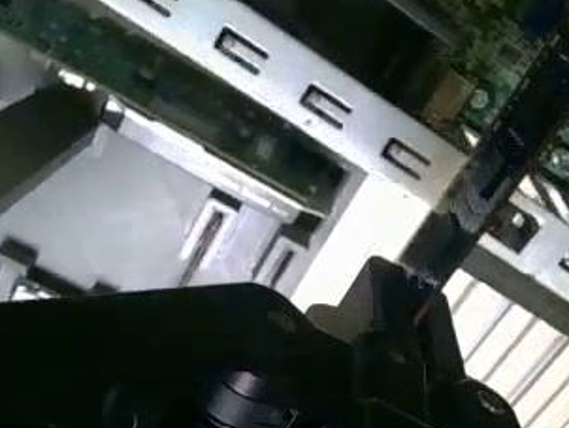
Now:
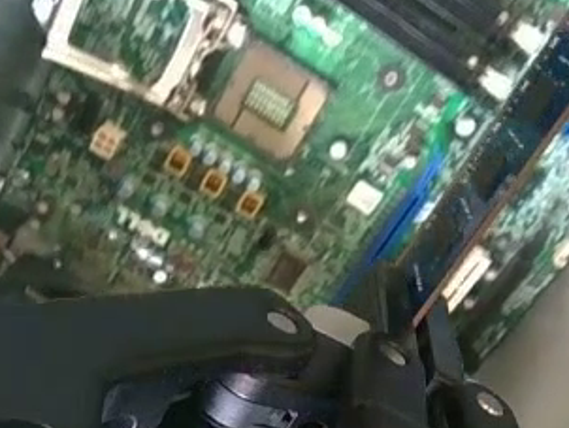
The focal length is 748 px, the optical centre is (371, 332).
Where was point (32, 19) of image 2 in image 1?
out of view
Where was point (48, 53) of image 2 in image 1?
out of view
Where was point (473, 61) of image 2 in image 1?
out of view
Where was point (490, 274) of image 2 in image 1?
out of view
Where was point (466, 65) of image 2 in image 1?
out of view
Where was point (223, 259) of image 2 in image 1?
out of view
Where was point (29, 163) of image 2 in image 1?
out of view
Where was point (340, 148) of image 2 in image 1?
out of view
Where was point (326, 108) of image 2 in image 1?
out of view
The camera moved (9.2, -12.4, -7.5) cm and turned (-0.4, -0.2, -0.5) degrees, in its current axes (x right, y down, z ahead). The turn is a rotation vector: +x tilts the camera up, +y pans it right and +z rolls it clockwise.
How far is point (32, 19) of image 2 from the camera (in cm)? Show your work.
Match in image 1: out of view, so can't triangulate
Estimated depth ≈ 29.7 cm
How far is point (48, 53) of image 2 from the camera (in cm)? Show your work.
Match in image 1: out of view, so can't triangulate
Estimated depth ≈ 29.2 cm
